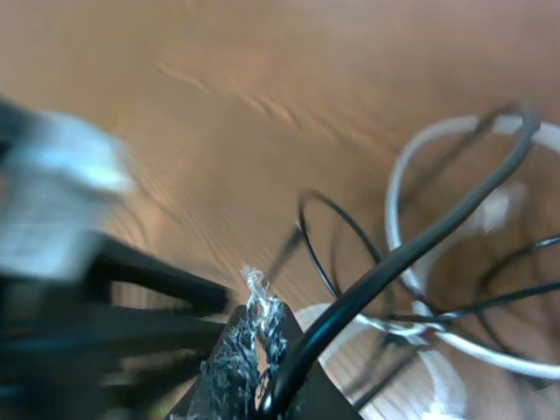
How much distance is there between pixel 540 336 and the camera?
24.1 cm

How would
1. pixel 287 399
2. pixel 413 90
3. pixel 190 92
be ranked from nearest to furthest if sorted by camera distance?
pixel 287 399 → pixel 413 90 → pixel 190 92

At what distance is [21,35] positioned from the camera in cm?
64.2

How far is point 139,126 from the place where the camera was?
73.0 cm

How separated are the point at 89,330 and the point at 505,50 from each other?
1.212 ft

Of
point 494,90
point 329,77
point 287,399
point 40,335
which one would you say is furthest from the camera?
point 329,77

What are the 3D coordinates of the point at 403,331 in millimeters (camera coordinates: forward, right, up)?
(289, 91, -91)

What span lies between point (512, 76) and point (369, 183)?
14.0 centimetres

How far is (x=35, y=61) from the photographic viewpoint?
668mm

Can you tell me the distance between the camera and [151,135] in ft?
2.229

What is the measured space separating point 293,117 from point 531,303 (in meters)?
0.306

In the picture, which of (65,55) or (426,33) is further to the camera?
(65,55)

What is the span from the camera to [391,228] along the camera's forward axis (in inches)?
12.90

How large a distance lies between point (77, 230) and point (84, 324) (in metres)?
0.037

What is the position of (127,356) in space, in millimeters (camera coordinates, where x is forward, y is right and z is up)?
(128, -53, -51)

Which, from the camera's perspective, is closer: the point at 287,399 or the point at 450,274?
the point at 287,399

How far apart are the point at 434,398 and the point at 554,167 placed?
178 mm

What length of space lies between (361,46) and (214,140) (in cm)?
23.4

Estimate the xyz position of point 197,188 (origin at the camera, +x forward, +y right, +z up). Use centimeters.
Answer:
(52.3, -11.6, 3.0)

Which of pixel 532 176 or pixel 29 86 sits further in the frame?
pixel 29 86

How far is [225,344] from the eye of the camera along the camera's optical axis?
0.242 ft

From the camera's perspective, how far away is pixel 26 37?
646mm

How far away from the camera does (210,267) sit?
1.452 feet
